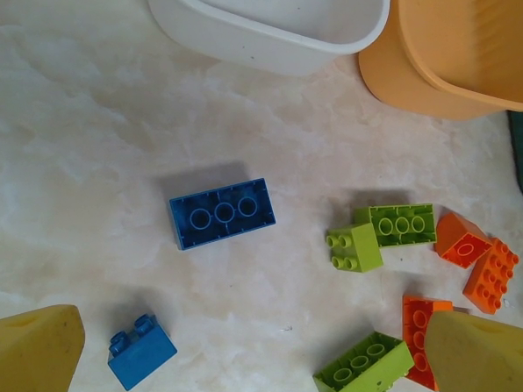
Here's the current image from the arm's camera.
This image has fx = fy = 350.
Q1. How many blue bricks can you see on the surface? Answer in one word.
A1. Two

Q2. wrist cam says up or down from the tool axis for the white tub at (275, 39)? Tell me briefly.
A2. Up from the camera's view.

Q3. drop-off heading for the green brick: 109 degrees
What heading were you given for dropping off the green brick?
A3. The drop-off heading for the green brick is 109 degrees.

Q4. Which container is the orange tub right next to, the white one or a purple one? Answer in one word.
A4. White

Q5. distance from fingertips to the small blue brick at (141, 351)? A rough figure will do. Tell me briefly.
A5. 117 millimetres, roughly.

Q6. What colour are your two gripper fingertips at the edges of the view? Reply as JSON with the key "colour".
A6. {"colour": "yellow"}

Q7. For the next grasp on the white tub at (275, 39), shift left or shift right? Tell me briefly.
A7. I'd say right.

